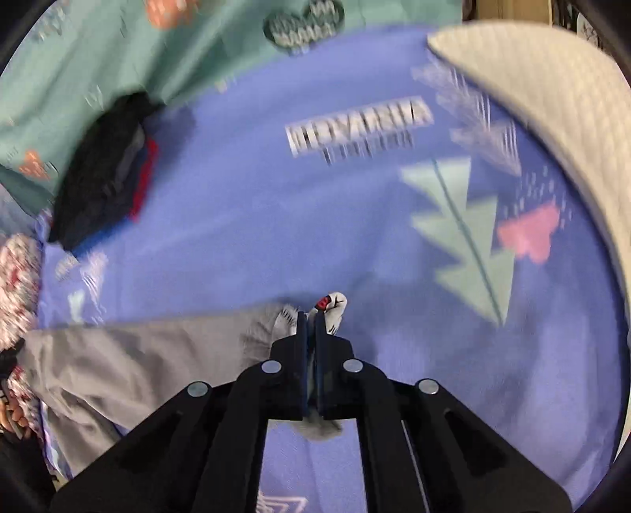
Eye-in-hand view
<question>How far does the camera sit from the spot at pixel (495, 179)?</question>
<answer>Roughly 189 mm.</answer>
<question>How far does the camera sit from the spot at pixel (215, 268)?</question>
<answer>Roughly 225 mm.</answer>
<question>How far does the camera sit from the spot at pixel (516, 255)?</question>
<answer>Roughly 160 mm.</answer>
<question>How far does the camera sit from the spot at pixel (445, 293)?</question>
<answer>Roughly 169 mm.</answer>
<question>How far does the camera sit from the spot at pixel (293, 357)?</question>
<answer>Roughly 82 mm.</answer>
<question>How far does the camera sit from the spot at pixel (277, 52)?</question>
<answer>Roughly 313 mm.</answer>
